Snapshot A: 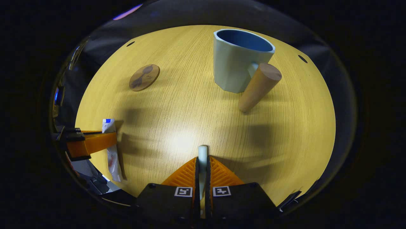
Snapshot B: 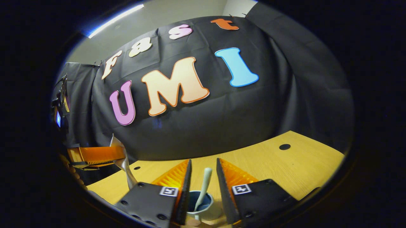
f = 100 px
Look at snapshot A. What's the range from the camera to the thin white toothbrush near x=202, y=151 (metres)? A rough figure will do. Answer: ~0.14 meters
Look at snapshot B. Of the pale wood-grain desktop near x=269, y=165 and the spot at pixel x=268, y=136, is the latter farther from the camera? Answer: Yes
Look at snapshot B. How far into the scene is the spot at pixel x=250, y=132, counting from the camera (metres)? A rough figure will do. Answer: ~0.50 meters
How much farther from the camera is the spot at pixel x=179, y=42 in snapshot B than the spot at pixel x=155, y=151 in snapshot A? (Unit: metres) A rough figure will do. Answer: 0.38 meters
